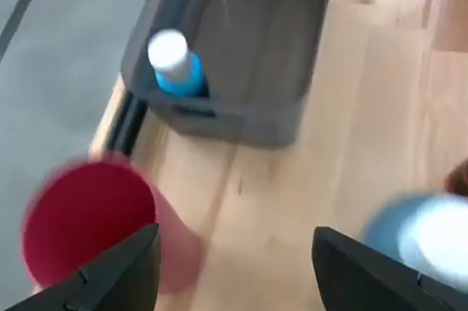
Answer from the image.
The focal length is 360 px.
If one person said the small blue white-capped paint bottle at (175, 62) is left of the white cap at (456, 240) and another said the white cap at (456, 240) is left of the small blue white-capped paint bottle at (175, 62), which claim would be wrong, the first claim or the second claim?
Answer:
the second claim
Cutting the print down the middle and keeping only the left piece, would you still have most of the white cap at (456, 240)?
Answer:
no
